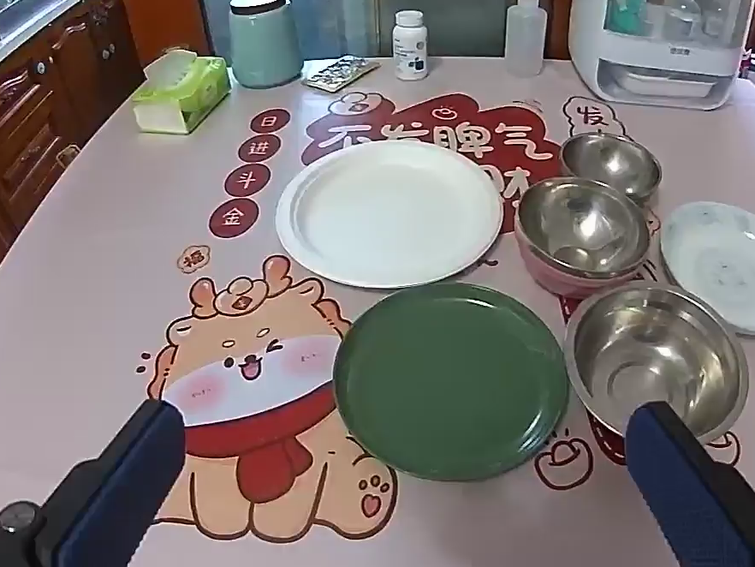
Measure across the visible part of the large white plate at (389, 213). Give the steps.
Physical size ≈ 23.0 cm
Edges: (276, 233), (500, 196)
Apparent size = √((500 - 276)² + (233 - 196)²) = 227 px
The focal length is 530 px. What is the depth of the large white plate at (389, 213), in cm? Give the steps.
Distance from the camera = focal length · physical size / apparent size = 530 · 23.0 / 227 = 53.7 cm
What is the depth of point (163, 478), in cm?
9.1
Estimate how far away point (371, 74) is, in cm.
78.1
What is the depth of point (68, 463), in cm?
34.6
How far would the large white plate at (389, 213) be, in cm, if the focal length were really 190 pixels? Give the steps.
Distance from the camera = focal length · physical size / apparent size = 190 · 23.0 / 227 = 19.3 cm
